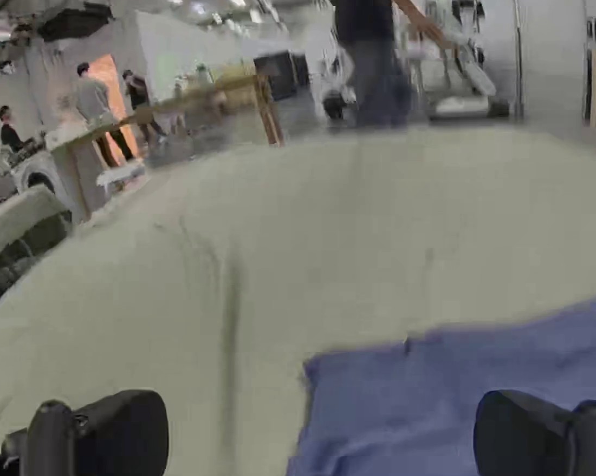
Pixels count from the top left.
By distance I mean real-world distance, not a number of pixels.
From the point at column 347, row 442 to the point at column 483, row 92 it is 289.2 centimetres.
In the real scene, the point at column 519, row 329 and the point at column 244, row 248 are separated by 40.0 centimetres, point to point.
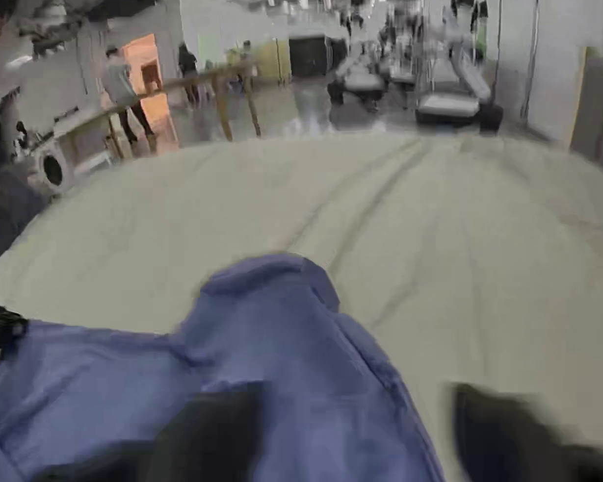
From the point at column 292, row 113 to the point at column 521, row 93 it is 278.9 centimetres.
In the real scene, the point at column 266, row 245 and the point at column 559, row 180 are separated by 60.7 centimetres, point to point.
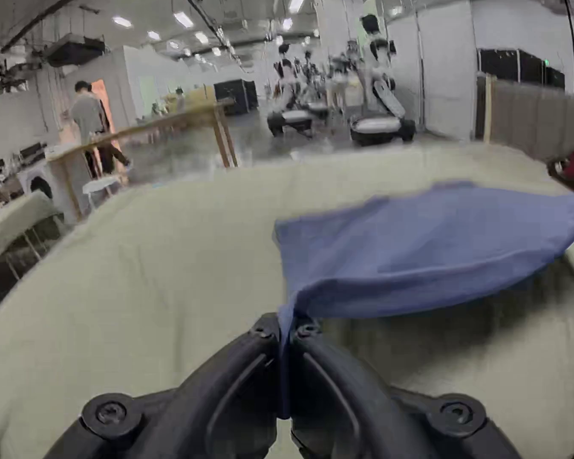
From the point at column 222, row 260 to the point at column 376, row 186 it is 47.8 centimetres.
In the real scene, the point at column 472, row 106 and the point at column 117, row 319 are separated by 324.9 centimetres, point to point.
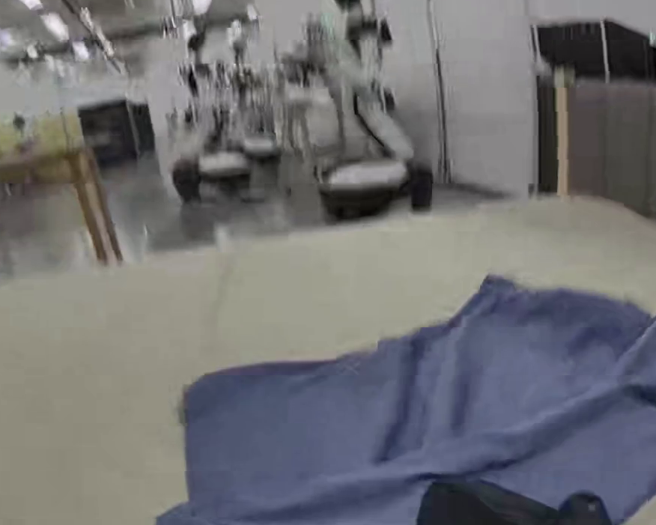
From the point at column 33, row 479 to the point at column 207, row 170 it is 351.1 centimetres.
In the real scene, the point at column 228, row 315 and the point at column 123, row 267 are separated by 41.5 centimetres, point to point.
